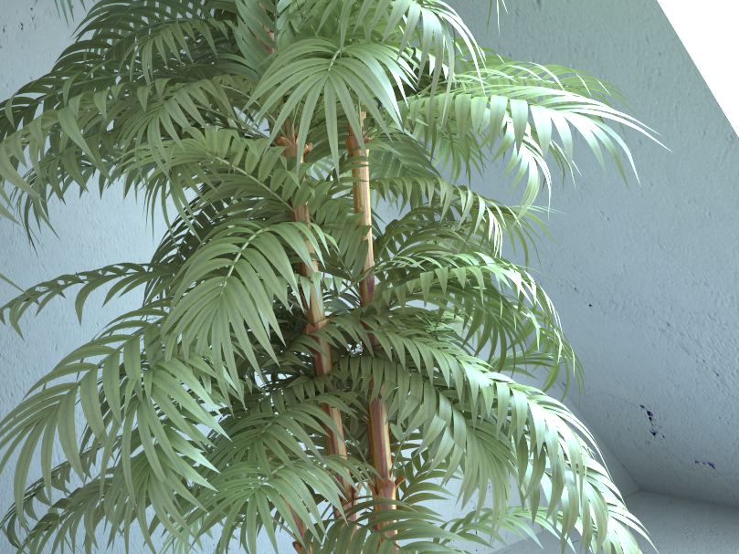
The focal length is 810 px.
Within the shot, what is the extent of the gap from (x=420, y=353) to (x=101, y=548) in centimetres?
130

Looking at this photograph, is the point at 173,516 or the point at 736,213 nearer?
the point at 173,516

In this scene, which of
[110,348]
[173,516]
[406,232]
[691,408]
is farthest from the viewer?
[691,408]

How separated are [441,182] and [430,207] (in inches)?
2.6

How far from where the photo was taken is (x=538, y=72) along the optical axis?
1276mm

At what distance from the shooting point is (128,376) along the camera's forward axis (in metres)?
0.85

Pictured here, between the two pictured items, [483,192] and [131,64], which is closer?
[131,64]

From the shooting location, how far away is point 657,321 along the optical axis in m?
2.30

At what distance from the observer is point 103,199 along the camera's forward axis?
207cm

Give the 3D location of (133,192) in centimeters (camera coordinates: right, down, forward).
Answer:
(-62, -22, 211)

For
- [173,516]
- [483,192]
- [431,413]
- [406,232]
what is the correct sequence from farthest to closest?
[483,192] → [406,232] → [431,413] → [173,516]

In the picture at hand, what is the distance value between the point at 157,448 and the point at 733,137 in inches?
54.5

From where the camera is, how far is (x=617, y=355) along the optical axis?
2.55 meters

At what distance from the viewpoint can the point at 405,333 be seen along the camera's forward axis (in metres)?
1.08

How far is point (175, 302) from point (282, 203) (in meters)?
0.24

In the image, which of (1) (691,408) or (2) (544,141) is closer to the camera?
(2) (544,141)

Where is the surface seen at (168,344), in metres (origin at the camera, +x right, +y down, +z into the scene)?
(-0.22, 0.07, 0.88)

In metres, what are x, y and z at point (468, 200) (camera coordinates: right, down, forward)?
(0.15, -0.11, 1.21)

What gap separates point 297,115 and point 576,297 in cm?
152

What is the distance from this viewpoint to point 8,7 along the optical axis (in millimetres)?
1964

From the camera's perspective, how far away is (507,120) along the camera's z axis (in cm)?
101

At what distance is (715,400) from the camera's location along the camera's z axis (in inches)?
94.8

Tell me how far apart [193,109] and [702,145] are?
1.27 meters
